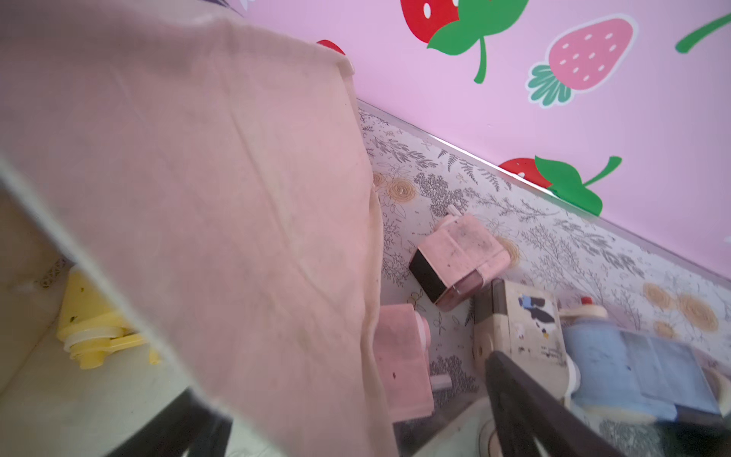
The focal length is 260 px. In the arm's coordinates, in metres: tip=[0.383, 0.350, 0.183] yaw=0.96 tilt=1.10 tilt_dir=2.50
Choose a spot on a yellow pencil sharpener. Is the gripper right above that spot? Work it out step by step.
Yellow pencil sharpener: pixel (91, 329)
Where the gripper would land: (350, 403)
Error right in the image: about -0.216 m
Error up in the image: about 0.042 m
Image right, in the arm's axes = (cos(yaw), sin(yaw)) = (cos(0.96), sin(0.96)) = (0.574, 0.819)
Image up, in the arm's axes = (-sin(yaw), cos(yaw)) = (-0.819, 0.574)
Move = error right * image right + error up * image up = -0.216 * (0.574, 0.819) + 0.042 * (-0.819, 0.574) = (-0.158, -0.153) m
Target = tip + move = (0.383, 0.350) + (-0.158, -0.153) = (0.225, 0.197) m
Distance to move = sqrt((-0.158)^2 + (-0.153)^2) = 0.220 m
Lined up (within 0.02 m)? 0.220 >= 0.02, so no
